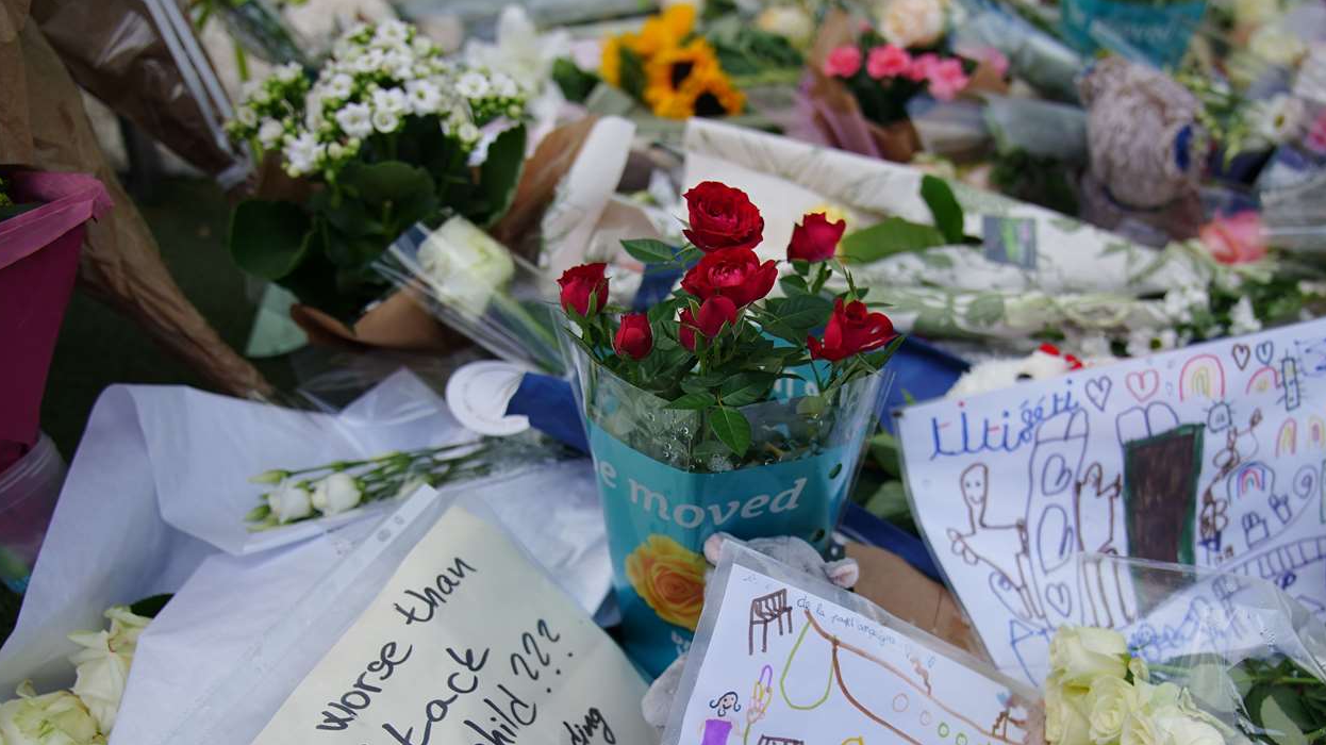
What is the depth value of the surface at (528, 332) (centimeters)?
78.7

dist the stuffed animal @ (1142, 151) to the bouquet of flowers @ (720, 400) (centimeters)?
60.8

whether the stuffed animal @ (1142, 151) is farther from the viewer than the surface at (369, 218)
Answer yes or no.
yes

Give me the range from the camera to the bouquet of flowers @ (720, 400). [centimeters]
54.6

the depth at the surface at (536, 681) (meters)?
0.630

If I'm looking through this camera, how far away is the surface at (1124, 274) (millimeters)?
958

